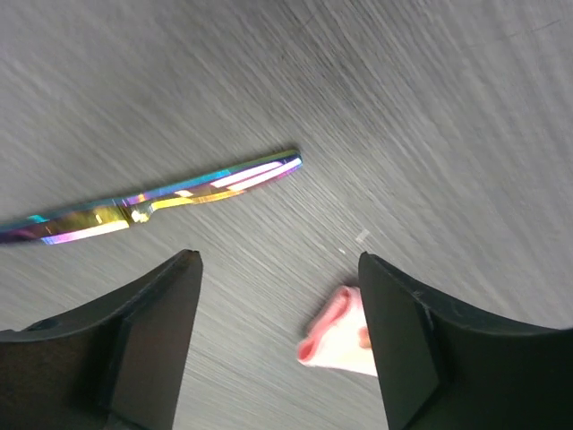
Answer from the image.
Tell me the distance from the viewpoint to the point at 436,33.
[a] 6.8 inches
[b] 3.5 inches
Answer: a
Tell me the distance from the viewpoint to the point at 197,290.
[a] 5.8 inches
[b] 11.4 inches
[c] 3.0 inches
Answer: a
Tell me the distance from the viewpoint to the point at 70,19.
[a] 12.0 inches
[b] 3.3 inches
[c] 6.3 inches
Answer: c
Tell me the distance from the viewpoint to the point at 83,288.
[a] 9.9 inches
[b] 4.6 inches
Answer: a
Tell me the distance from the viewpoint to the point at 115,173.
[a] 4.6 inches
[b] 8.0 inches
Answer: b
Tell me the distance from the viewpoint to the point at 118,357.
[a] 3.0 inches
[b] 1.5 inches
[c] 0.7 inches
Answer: a
